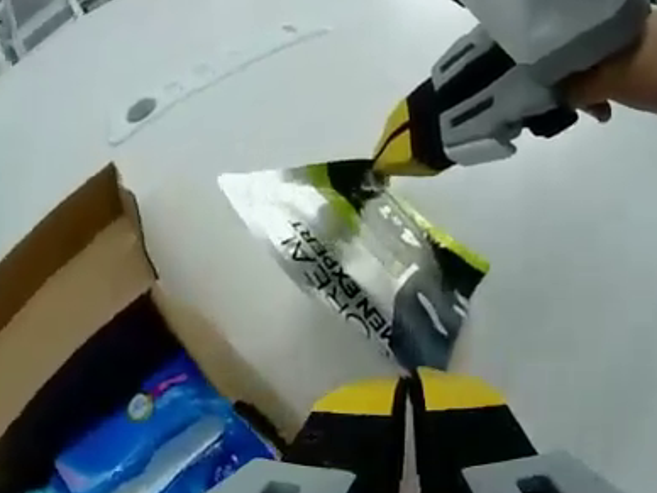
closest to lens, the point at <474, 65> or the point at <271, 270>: the point at <474, 65>
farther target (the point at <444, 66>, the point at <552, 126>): the point at <444, 66>
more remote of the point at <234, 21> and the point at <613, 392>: the point at <234, 21>
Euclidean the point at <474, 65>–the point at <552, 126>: 2.1 inches
